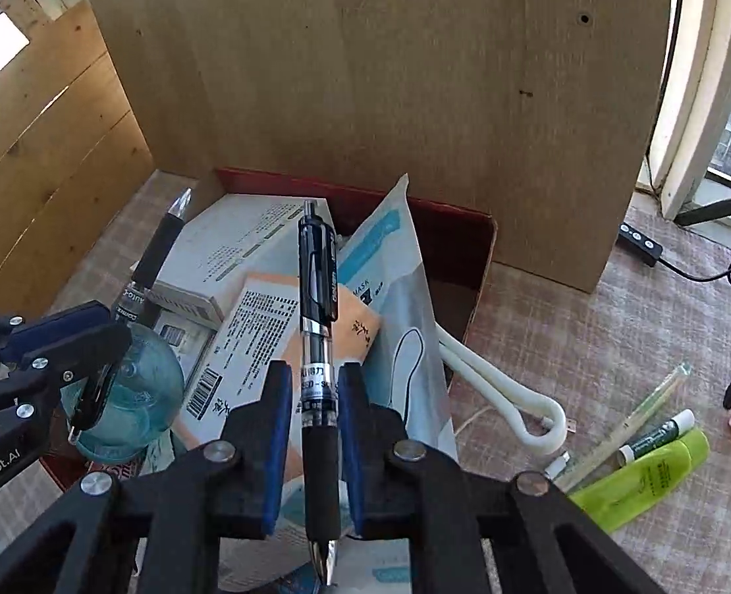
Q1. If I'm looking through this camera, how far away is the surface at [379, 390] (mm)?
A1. around 191 mm

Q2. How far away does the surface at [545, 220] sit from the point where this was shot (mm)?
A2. around 272 mm

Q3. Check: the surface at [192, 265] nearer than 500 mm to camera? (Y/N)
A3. Y

